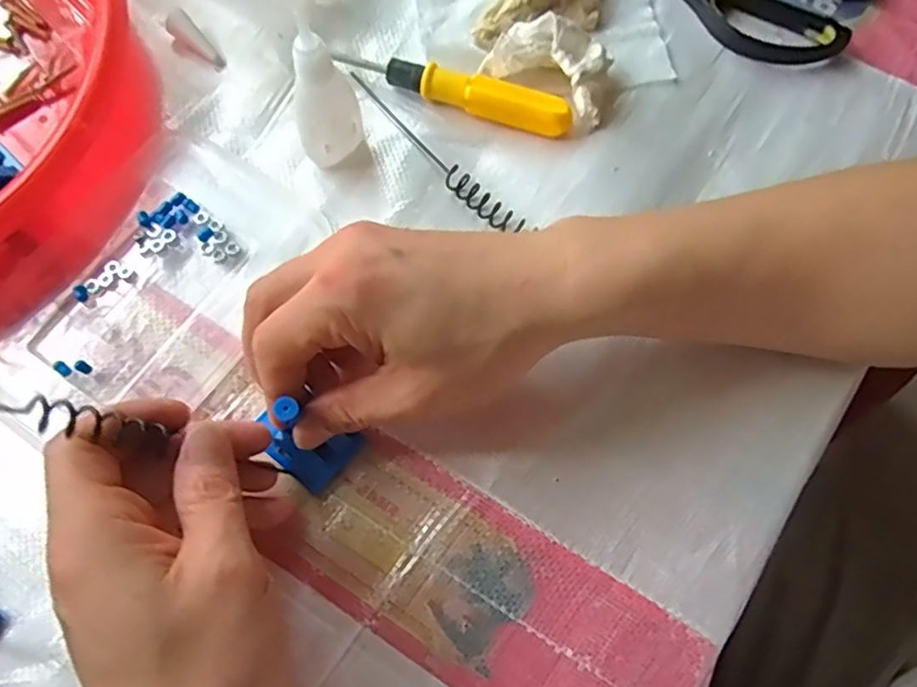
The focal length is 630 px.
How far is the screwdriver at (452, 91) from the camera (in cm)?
33.7
